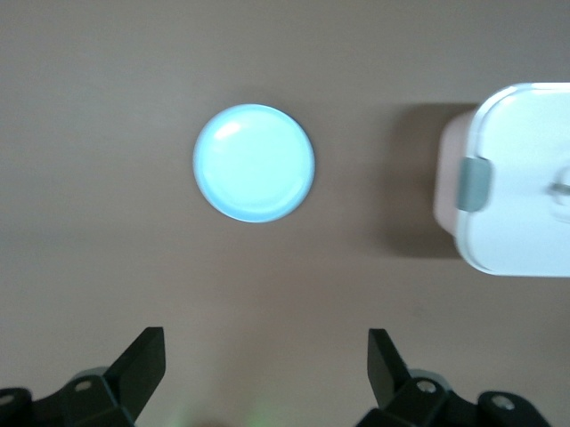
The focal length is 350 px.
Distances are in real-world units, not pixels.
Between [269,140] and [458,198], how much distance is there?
288mm

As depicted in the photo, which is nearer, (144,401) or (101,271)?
(144,401)

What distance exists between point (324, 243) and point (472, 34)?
0.397 metres

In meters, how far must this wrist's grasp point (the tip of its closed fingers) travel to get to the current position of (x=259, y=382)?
0.558

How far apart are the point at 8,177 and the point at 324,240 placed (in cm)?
54.1

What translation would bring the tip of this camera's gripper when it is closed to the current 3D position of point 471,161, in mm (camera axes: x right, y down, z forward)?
(230, -129, 246)

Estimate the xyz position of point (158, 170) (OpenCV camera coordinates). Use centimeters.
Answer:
(-21.2, -7.8, 56.8)

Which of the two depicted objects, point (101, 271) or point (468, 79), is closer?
point (468, 79)

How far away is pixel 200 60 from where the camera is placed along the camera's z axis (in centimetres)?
52.9

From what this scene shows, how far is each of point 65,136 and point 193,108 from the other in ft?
0.710

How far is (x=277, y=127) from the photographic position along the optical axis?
544mm

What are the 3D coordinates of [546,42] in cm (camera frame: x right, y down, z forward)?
(39.3, -26.7, 52.2)

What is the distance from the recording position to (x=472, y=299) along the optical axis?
61.8 cm

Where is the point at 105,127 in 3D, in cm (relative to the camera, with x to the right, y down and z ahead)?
(-29.4, -14.5, 55.3)

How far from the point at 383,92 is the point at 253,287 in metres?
0.393

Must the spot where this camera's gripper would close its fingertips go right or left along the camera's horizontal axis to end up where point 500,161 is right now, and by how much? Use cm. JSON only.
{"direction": "right", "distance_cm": 26.4}

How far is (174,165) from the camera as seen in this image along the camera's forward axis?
566 mm

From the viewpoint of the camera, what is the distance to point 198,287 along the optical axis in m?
0.615

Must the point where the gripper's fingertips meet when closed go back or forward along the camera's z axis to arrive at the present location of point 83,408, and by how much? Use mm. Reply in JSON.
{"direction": "back", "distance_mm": 71}

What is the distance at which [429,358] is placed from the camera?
0.646 metres

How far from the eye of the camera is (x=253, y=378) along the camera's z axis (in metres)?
0.657

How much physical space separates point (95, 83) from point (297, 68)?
0.317m

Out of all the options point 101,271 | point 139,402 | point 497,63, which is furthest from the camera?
point 101,271

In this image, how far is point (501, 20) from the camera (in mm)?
516

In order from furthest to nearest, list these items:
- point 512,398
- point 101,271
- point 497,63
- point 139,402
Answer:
point 101,271 → point 497,63 → point 139,402 → point 512,398

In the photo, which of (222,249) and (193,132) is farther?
(222,249)

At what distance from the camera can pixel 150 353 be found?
136mm
